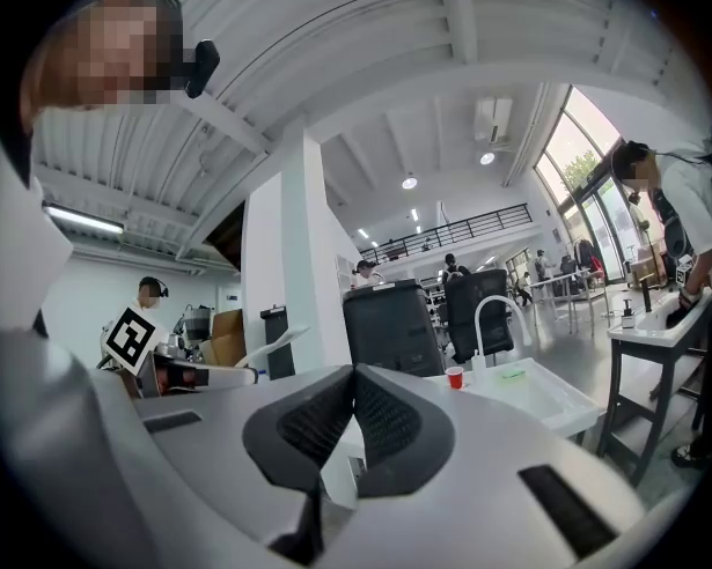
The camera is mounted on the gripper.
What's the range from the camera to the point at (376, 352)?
99.5 cm
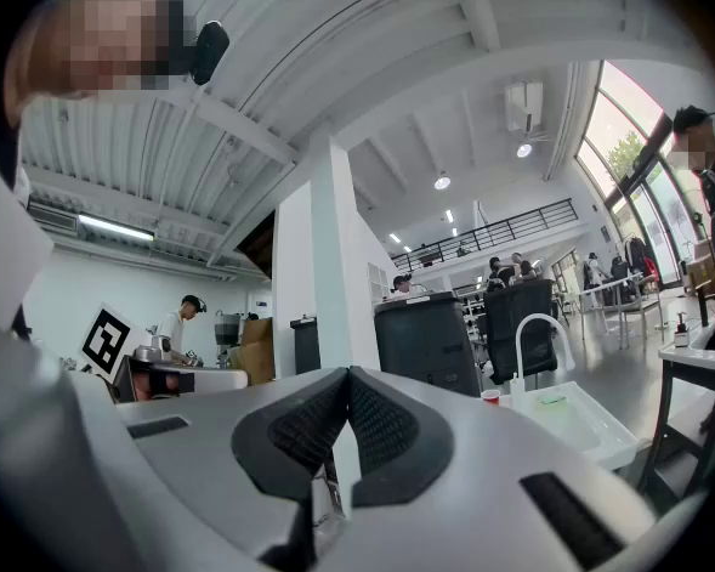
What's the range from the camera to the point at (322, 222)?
104.0 cm
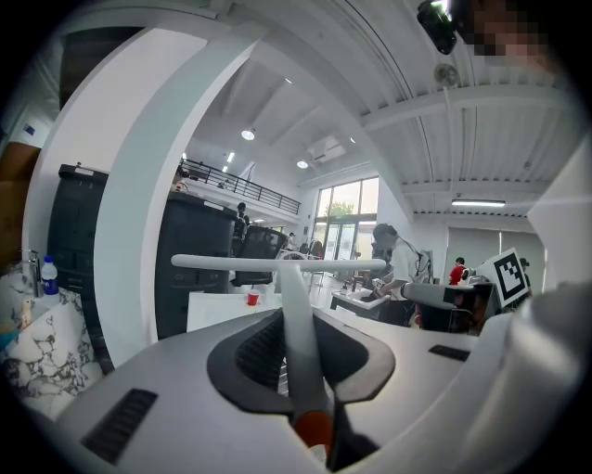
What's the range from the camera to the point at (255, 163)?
589.3 cm
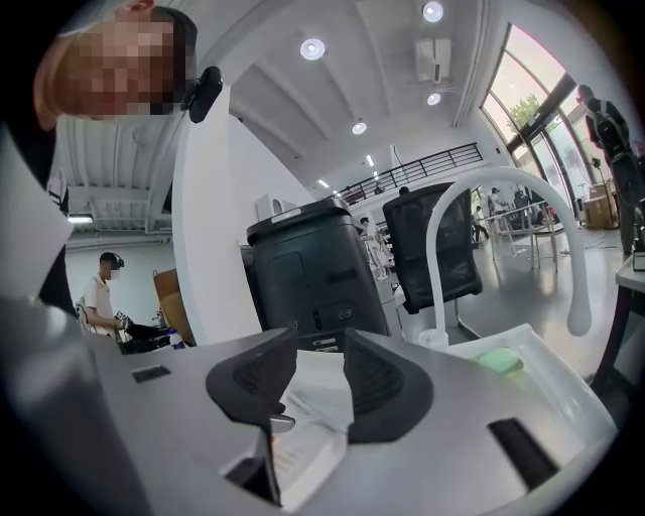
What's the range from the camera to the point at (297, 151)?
537.4 cm
